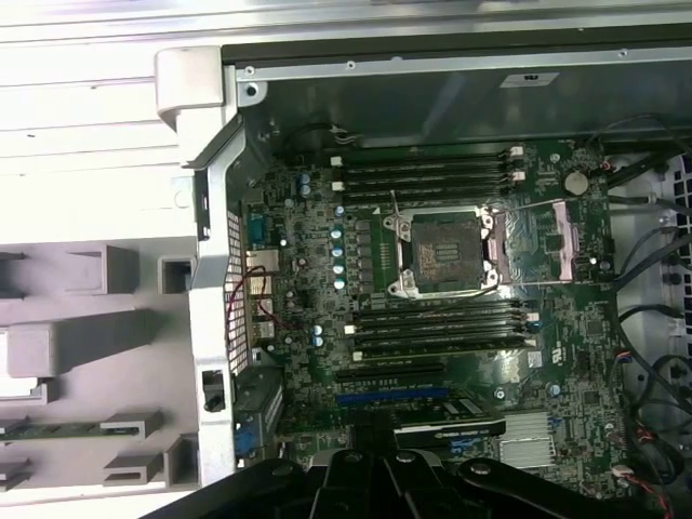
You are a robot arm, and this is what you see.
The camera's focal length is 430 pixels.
the surface at (621,134) depth from viewpoint: 14.4 in
3D distance between the socket at pixel (446,251) and the surface at (303,158): 5.6 in
the socket at pixel (446,251) depth from viewpoint: 14.1 in
the surface at (303,158) camera distance: 14.2 in
depth to the surface at (116,452): 14.1 in
the surface at (675,436) distance from viewpoint: 14.2 in
point-to-point distance the surface at (621,134)–the surface at (150,243): 16.4 in
